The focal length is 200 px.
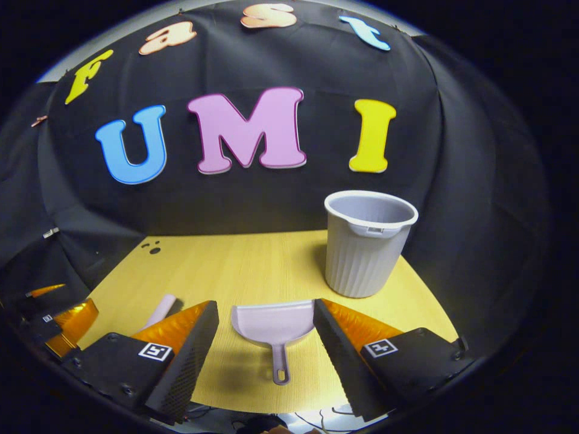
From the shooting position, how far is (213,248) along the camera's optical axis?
65.2 centimetres

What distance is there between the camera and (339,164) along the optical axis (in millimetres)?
596

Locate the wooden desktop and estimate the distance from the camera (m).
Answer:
(250, 265), 0.568 m

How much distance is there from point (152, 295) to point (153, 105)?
2.151 feet

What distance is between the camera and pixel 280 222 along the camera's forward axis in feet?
2.289

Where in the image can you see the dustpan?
(274, 328)

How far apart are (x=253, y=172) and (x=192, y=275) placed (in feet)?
1.339

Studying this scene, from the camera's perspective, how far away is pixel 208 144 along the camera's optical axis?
1.649 ft

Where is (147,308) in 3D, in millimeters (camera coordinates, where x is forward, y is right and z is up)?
(356, -370, -280)

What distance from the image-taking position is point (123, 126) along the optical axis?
0.386 m

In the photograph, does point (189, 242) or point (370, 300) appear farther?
point (189, 242)

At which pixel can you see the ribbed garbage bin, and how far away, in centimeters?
(367, 253), 35.4 centimeters

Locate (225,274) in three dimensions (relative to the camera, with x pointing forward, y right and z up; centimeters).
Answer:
(52.2, -18.5, -19.3)

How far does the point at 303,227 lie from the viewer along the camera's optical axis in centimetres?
72.6

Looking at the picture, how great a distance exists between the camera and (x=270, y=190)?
61.7cm

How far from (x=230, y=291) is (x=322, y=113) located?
625 mm

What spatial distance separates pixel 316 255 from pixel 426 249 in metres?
0.570

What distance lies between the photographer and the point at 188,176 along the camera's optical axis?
21.83 inches

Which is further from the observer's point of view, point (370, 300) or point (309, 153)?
point (309, 153)
